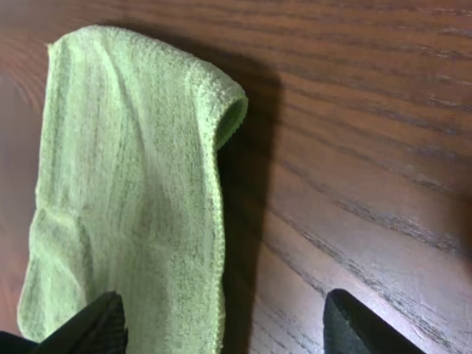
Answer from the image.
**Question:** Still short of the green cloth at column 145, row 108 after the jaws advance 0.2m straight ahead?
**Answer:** No.

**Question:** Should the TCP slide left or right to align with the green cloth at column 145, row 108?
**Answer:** The green cloth at column 145, row 108? left.

